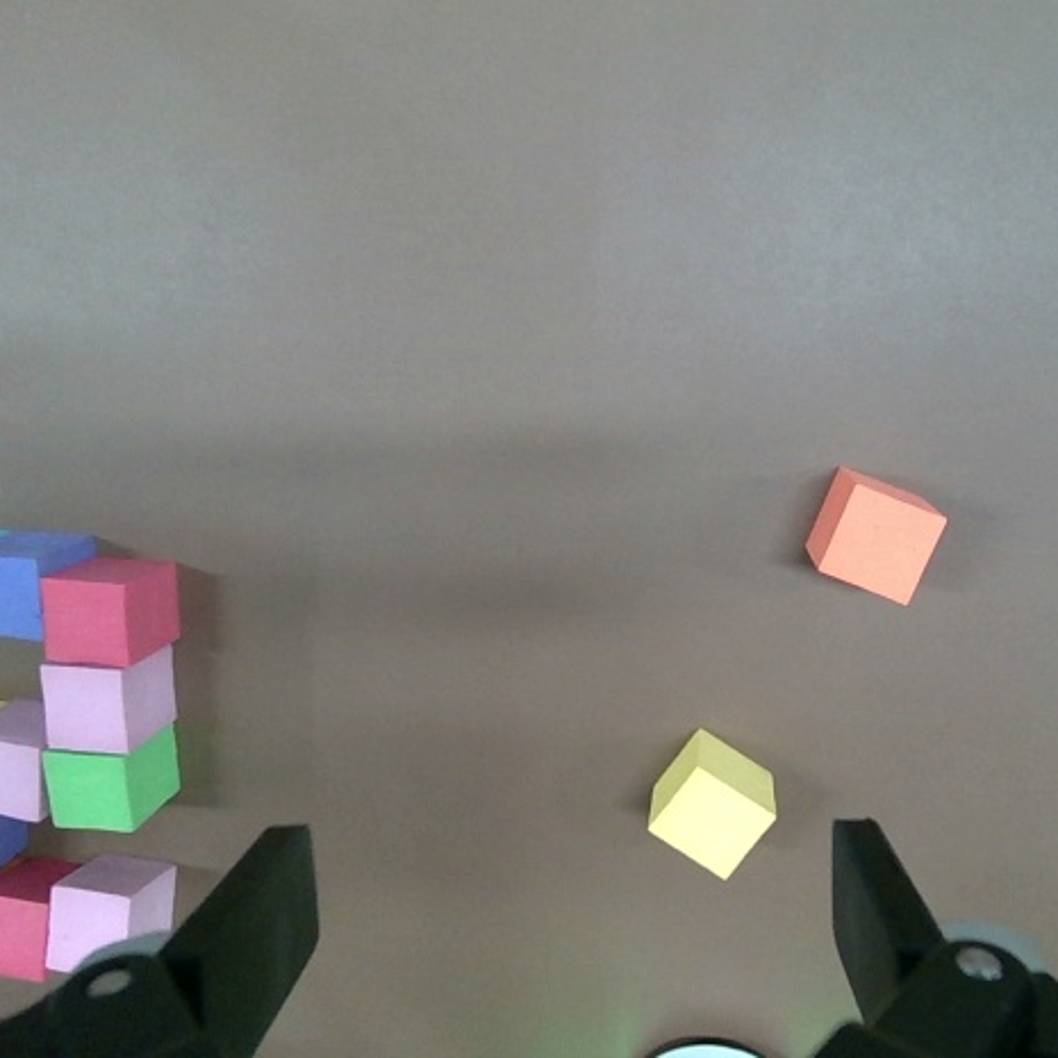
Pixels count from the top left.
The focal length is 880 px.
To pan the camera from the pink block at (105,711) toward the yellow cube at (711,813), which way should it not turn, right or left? left
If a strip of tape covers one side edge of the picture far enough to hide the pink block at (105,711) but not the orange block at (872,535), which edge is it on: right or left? left
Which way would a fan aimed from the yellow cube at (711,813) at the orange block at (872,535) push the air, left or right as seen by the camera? right
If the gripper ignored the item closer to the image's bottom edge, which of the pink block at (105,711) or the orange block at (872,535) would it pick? the orange block
